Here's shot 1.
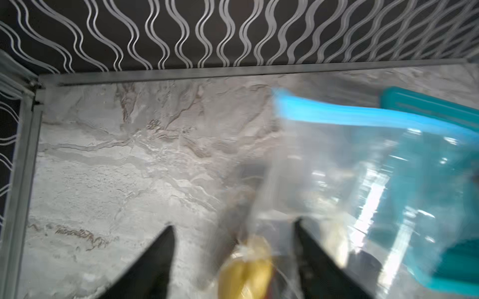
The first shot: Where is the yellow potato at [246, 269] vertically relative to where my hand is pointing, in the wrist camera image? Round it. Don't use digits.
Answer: Down six inches
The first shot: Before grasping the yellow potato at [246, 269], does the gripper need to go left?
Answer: No
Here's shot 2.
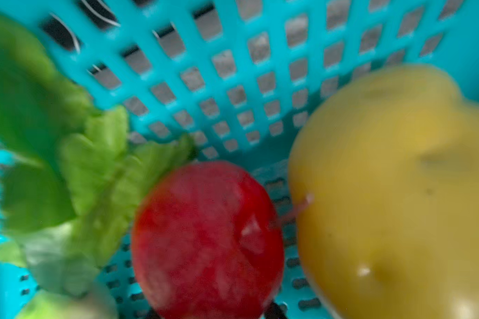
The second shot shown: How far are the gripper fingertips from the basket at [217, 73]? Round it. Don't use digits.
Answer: Three inches
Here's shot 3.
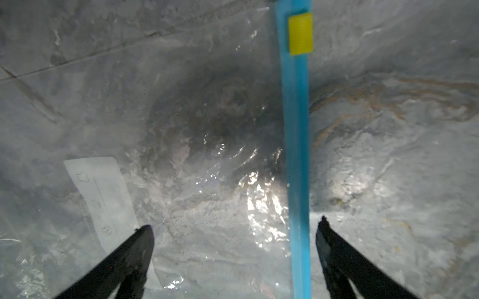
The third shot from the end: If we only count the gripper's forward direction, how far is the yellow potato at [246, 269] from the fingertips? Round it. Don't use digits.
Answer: Two inches
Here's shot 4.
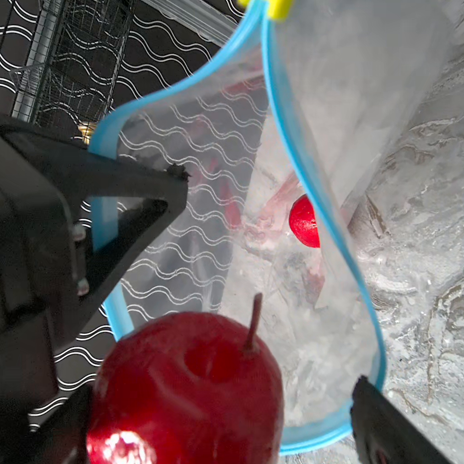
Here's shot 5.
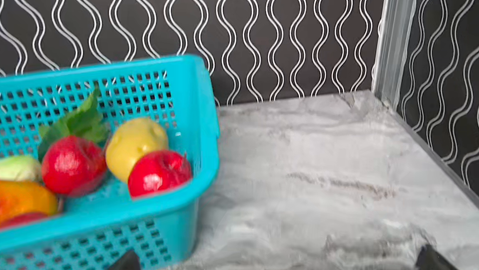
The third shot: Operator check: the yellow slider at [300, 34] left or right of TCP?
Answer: Right
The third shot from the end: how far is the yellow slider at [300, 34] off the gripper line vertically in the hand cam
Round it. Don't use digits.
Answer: Up four inches
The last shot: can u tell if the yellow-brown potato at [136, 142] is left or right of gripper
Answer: Left
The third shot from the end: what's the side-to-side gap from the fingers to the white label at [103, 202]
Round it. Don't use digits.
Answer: Left five inches
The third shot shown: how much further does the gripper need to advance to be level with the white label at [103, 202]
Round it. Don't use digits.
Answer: Two inches
